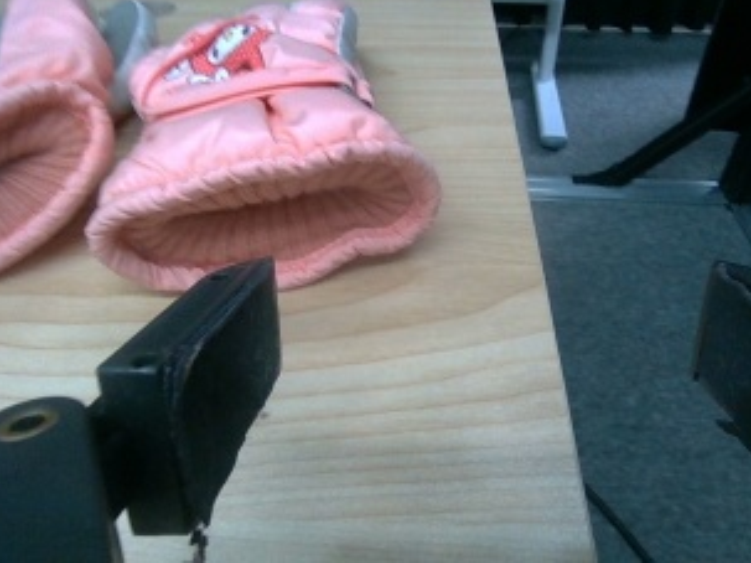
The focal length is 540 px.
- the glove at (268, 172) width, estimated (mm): 82
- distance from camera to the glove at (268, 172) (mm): 142
